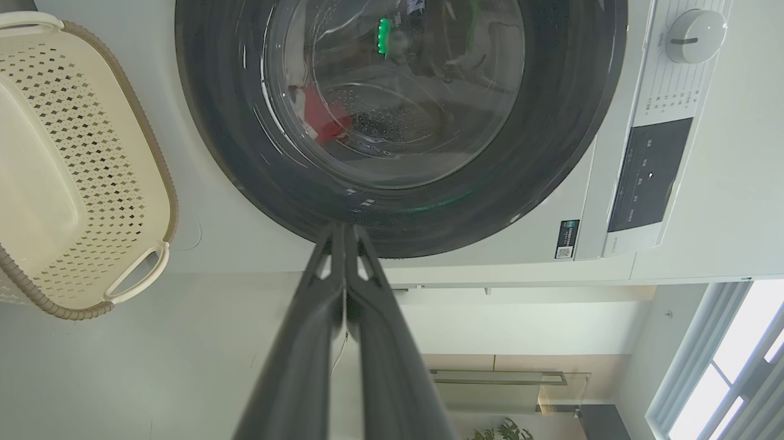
- How broad is the white dial located at [697, 37]? [m]
= 0.059
- depth from camera for the white dial located at [697, 37]
[m]
= 0.352
- Checking: how far is the black control panel located at [650, 173] from the white dial located at [697, 37]? [m]
= 0.163
- How far from the camera would you say the black control panel located at [650, 173] is? [m]
= 0.436
